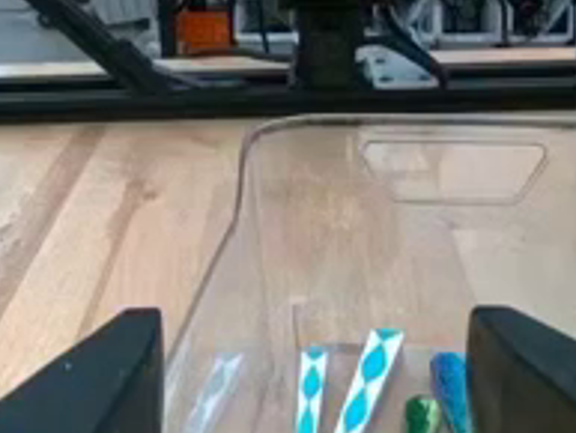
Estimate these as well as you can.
> Give me the range from the camera to pixel <380, 401>. Use mm.
408
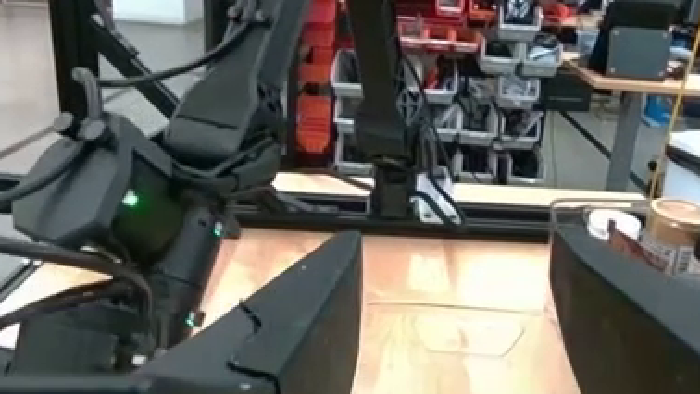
> Give me the range from the camera to pixel <691, 169>. Use mm.
1990
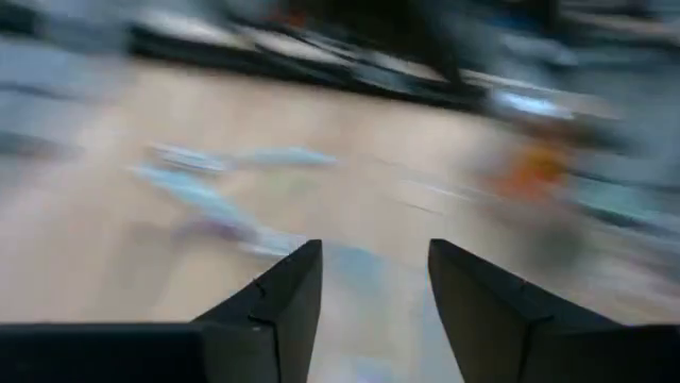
> Give me the range from the camera to pixel <522, 263>. Use mm.
370
